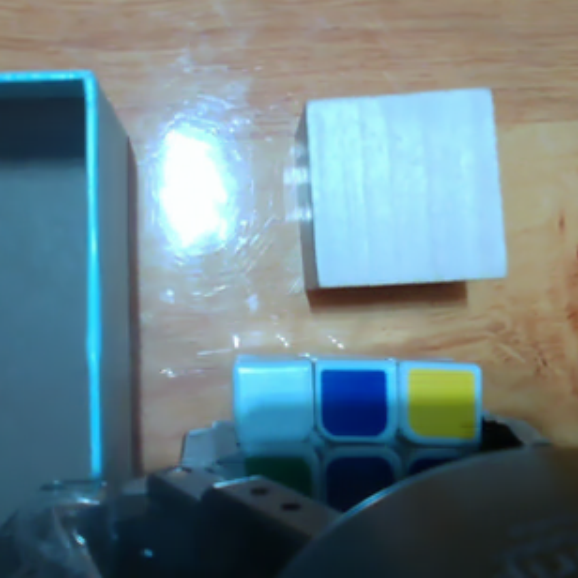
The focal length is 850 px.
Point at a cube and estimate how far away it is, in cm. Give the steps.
Pixel: (400, 194)
Edge pixels: (393, 96), (407, 281)
Size in the image = sqrt((407 - 393)^2 + (281 - 96)^2) = 186 px
True size ≈ 4.9 cm
Distance from the camera = focal length * true size / size in the image = 850 * 4.9 / 186 = 22.4 cm
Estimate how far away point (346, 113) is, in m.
0.223
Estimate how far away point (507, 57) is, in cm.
27.3
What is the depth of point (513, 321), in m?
0.267
